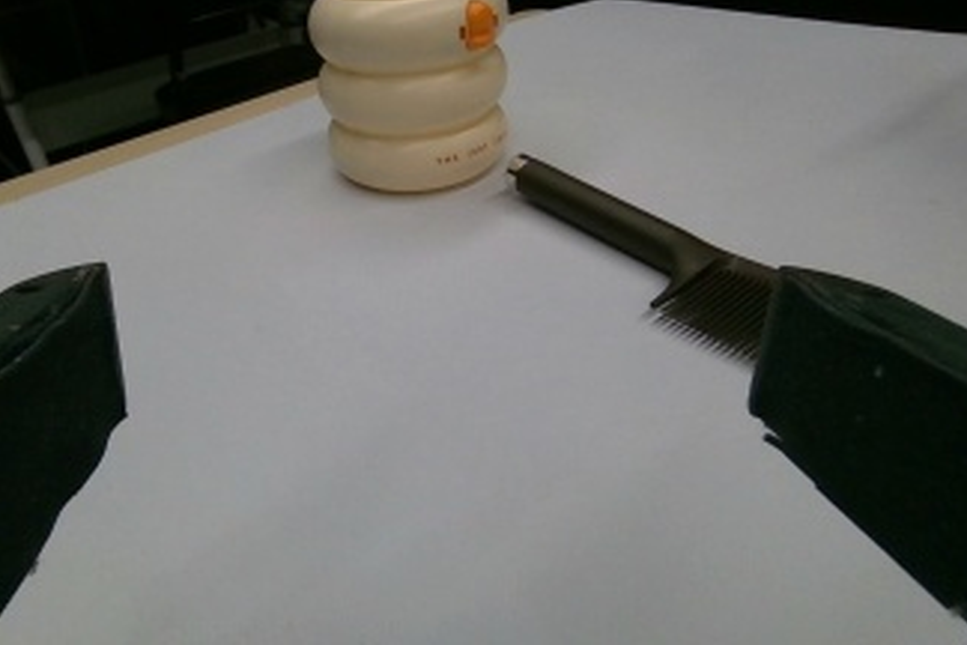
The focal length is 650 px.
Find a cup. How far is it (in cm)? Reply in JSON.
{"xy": [410, 76], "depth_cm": 31.4}
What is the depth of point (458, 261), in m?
0.290
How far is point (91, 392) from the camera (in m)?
0.084
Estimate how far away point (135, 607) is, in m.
0.168
